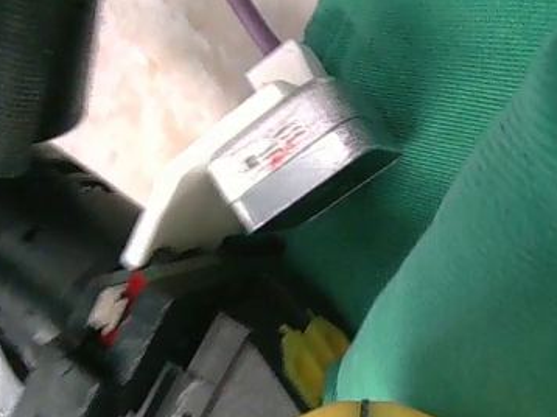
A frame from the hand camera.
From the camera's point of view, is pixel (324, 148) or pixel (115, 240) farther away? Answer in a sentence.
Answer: That would be pixel (115, 240).
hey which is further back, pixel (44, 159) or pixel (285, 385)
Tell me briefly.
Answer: Probably pixel (44, 159).
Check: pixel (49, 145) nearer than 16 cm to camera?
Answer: No.
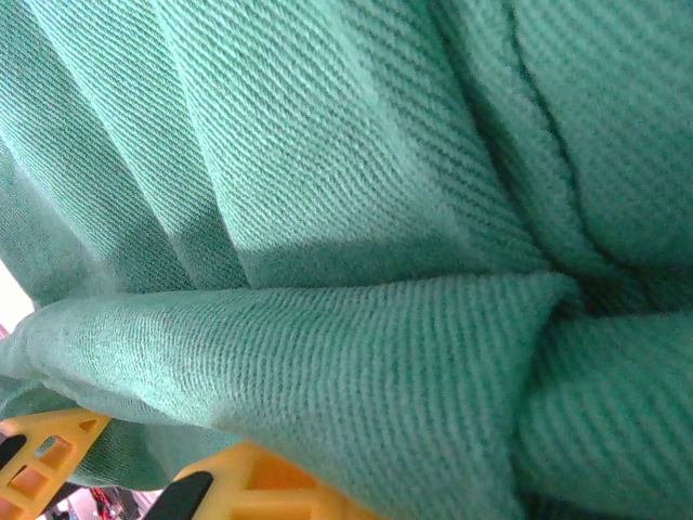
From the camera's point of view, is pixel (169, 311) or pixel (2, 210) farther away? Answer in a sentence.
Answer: That would be pixel (2, 210).
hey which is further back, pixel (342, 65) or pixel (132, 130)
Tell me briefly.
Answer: Probably pixel (132, 130).
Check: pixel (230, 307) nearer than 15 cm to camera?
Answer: Yes.
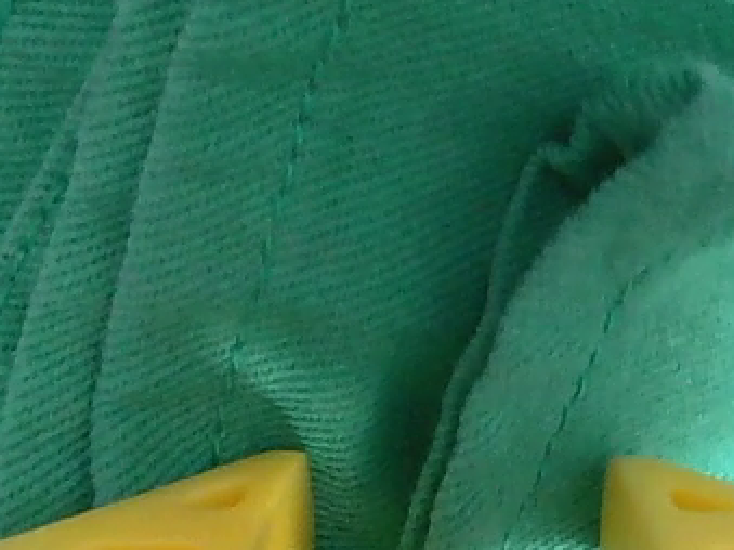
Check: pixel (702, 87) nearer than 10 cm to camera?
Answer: Yes.
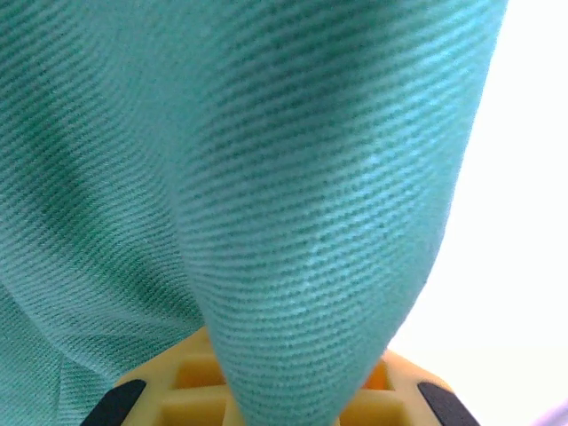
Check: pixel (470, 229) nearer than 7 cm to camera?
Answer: No.
